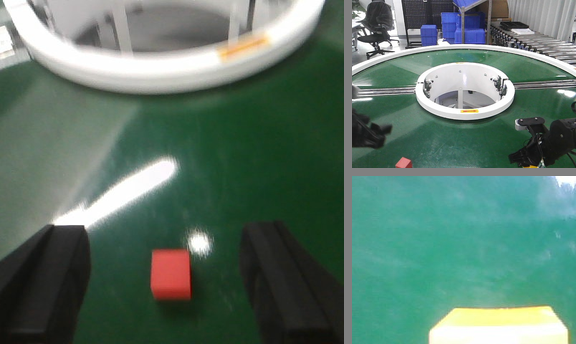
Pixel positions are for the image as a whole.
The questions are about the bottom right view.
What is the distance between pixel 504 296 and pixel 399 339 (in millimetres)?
52

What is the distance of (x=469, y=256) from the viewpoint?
0.643 feet

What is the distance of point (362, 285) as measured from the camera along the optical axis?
0.656 feet

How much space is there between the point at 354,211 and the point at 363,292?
3.8 centimetres

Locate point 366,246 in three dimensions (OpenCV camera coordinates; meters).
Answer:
(-0.045, -0.006, 0.202)

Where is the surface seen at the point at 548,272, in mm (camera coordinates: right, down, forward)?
(39, 6, 191)

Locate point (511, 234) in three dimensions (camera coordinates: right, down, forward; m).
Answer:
(0.022, -0.012, 0.195)

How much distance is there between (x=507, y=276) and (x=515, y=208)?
0.105 feet

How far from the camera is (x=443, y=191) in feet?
0.656

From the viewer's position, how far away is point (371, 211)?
203mm

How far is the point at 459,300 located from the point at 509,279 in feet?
0.082

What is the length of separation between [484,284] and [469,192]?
0.144 ft

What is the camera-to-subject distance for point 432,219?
0.654 feet

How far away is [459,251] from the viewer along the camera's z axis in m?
0.197

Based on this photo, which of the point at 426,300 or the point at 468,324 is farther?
the point at 426,300

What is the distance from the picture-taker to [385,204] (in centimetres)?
20.2

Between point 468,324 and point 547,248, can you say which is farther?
point 547,248

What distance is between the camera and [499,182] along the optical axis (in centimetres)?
19.7

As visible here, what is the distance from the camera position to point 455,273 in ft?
0.642

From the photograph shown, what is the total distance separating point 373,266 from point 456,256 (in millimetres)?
39
